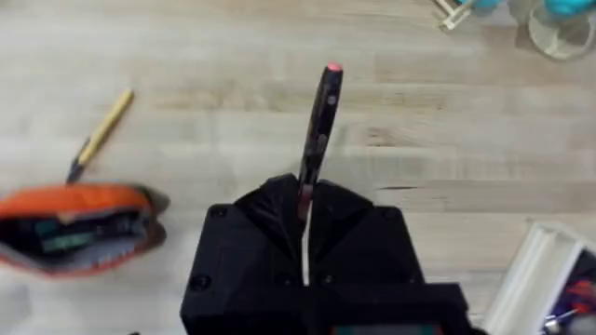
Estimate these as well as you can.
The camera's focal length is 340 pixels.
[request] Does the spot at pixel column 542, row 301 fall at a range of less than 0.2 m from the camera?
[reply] No.
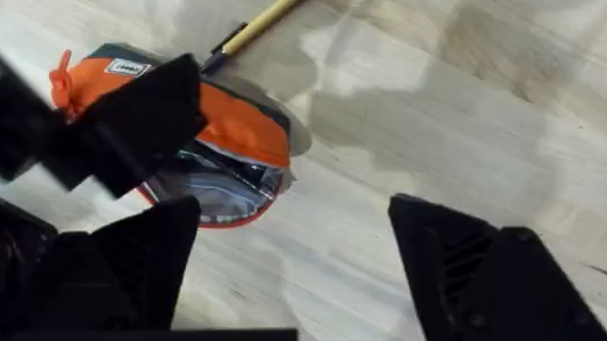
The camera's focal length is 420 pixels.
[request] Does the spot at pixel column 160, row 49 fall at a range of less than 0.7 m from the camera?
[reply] Yes.
